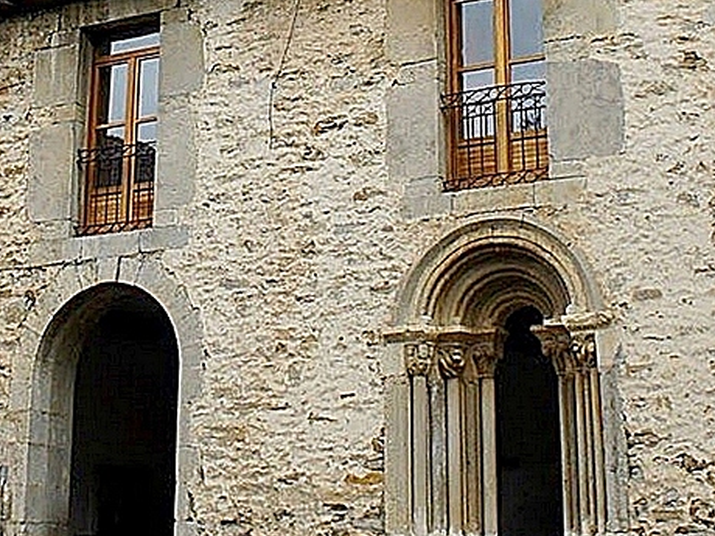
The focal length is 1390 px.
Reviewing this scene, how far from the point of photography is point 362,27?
31.7ft

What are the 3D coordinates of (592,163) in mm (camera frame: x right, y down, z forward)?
(1483, -655, 8757)

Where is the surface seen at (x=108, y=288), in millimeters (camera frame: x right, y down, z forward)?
(-1807, 147, 10049)

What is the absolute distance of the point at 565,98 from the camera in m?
8.96

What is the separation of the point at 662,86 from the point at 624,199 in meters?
0.76

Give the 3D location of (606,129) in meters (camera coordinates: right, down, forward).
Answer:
(1.57, -0.87, 8.78)

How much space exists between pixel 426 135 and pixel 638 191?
1.50m

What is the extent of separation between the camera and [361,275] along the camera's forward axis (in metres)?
9.21

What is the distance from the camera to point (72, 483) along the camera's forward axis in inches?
454

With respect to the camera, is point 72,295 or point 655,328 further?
point 72,295

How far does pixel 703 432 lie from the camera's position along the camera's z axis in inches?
317

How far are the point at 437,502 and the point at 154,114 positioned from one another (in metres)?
3.72

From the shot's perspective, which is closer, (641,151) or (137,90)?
(641,151)

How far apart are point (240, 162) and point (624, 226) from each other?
281 centimetres

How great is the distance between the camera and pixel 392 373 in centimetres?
892

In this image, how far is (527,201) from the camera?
349 inches

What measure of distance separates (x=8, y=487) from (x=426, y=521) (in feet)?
10.4

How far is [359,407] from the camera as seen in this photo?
898 cm

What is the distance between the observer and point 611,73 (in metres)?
8.86

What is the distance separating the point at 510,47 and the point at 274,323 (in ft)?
8.05
